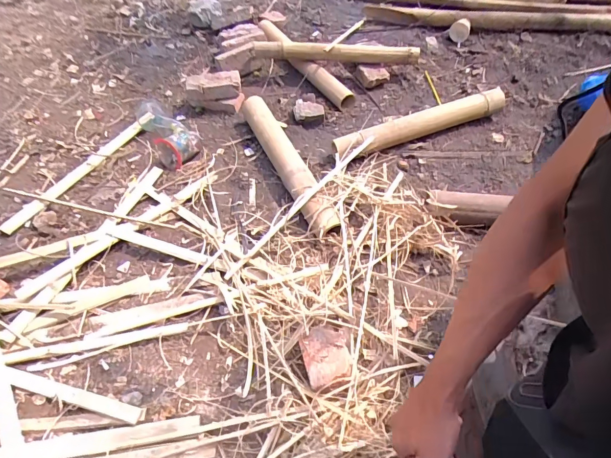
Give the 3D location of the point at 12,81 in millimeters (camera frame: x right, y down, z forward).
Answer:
(-1078, -544, 1441)

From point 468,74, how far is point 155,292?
1.236 meters

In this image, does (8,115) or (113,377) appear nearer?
(113,377)

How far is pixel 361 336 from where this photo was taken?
79.6 centimetres

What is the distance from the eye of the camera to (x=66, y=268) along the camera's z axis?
898 millimetres

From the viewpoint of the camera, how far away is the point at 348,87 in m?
1.280

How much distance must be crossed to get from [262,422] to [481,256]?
505 millimetres

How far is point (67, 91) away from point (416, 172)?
4.042ft

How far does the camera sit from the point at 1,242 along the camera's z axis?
1000mm

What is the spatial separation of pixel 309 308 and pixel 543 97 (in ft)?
3.633

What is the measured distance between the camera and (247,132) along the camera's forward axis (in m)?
1.202

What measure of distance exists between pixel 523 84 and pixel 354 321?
3.544 feet

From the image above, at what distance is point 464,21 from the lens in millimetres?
1546

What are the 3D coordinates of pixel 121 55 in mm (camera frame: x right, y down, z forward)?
(-711, -672, 1510)

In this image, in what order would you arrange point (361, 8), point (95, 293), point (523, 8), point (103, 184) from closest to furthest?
point (95, 293) → point (103, 184) → point (523, 8) → point (361, 8)

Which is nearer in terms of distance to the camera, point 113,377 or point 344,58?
point 113,377

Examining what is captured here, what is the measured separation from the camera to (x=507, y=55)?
1462 millimetres

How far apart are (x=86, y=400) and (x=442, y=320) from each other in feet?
2.357

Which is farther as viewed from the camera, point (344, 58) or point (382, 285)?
point (344, 58)

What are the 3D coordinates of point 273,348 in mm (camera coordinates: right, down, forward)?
(-65, 244, 797)

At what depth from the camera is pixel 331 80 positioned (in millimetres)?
1273

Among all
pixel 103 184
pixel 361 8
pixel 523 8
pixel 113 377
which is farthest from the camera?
pixel 361 8

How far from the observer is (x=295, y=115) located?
1.194 meters
